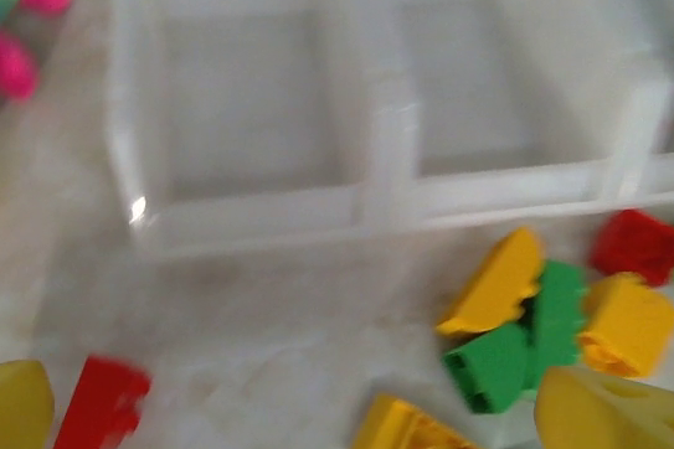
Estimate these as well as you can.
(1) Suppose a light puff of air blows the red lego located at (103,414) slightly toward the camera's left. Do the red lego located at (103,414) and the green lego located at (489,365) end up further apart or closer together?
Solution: further apart
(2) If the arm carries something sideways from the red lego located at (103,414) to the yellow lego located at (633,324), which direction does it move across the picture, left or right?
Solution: right
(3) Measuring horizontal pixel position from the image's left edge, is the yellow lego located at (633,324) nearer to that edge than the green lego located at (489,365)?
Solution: no
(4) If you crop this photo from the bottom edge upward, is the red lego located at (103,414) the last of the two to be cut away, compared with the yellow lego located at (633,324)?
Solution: no
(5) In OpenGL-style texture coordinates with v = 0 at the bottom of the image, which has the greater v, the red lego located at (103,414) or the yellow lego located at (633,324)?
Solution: the yellow lego
